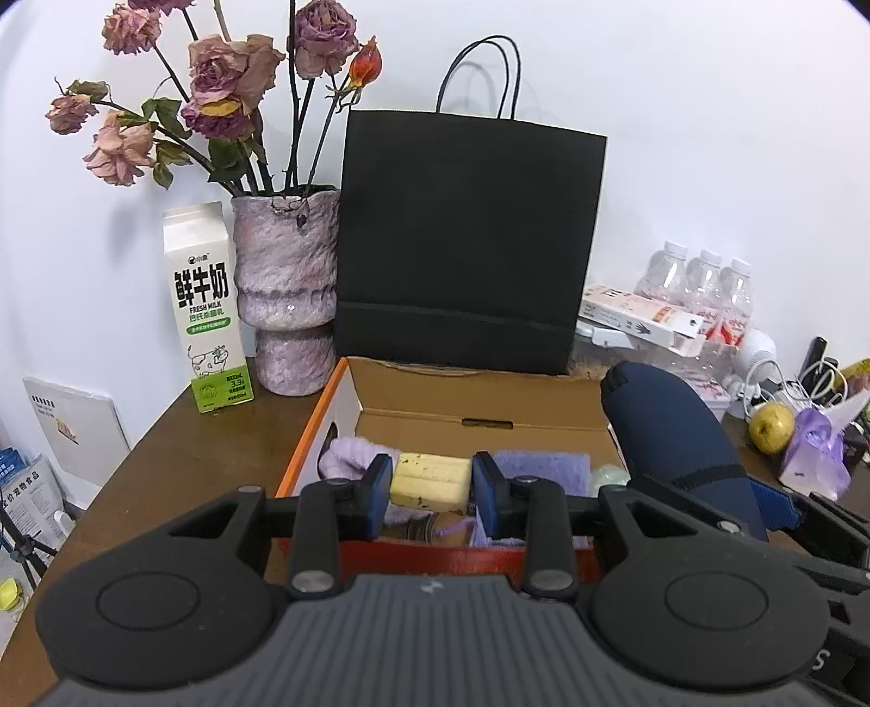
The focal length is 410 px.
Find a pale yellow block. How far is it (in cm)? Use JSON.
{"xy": [431, 482], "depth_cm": 13.7}
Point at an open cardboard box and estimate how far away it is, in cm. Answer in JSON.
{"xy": [479, 403], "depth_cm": 43.9}
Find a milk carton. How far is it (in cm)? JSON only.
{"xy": [207, 305], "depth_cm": 37.4}
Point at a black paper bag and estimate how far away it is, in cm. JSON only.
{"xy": [468, 245], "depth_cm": 37.6}
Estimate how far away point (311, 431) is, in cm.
30.6
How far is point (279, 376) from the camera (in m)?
0.45
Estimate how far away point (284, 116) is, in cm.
41.3
